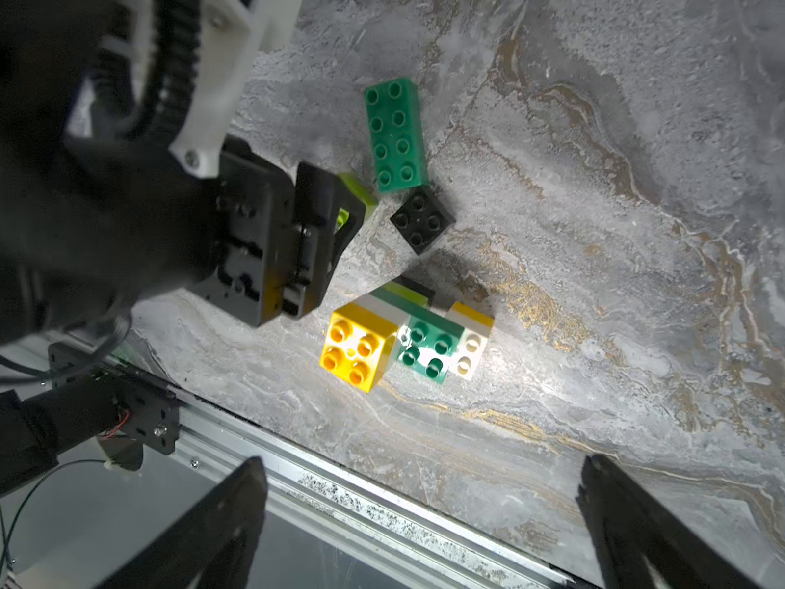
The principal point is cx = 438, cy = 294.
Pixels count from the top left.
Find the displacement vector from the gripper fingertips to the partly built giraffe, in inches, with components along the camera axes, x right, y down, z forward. (-0.6, -0.8, 4.2)
